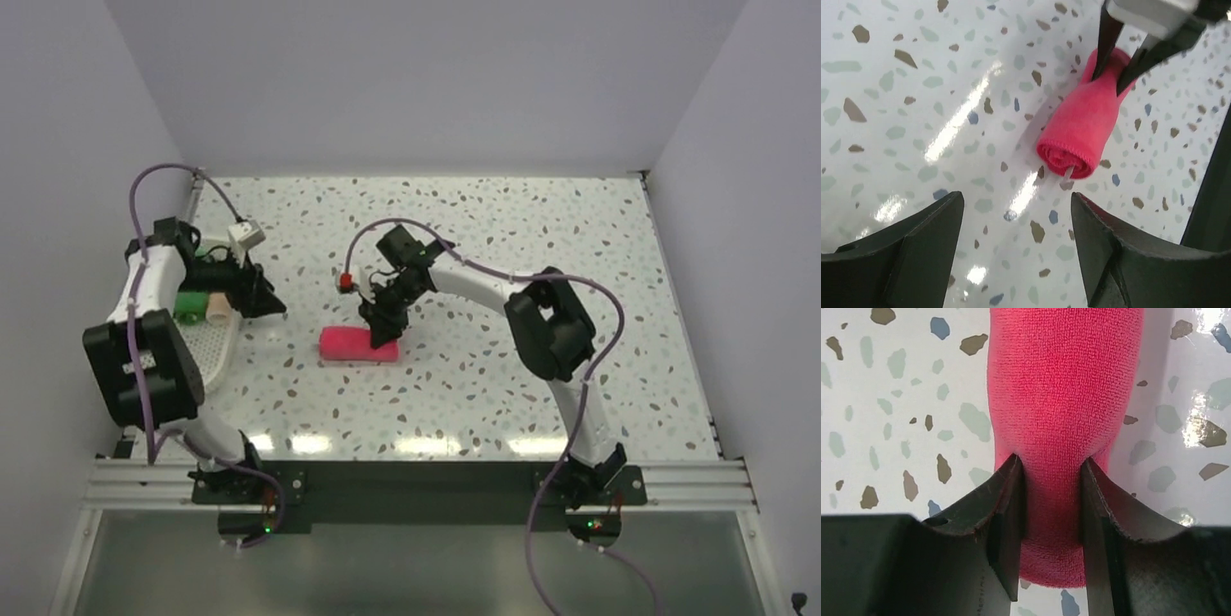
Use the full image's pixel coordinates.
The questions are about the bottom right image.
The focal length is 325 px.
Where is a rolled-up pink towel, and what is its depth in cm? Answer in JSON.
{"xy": [1065, 344], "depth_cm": 11.6}
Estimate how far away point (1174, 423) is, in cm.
16.5
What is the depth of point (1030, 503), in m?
0.129
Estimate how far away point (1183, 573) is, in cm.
3.5
